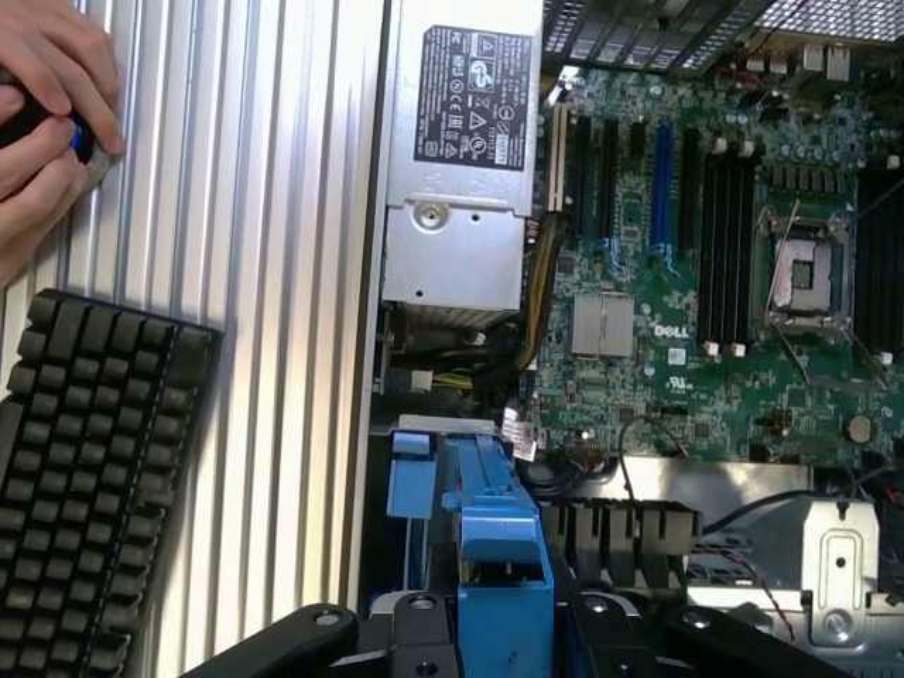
What's the actual width across the black label at column 475, row 71, in metres? -> 0.049 m.
Let me know the depth of the black label at column 475, row 71. Answer in metres. -> 0.251 m.
The green motherboard at column 805, row 396 — depth, in metres? -> 0.411 m.
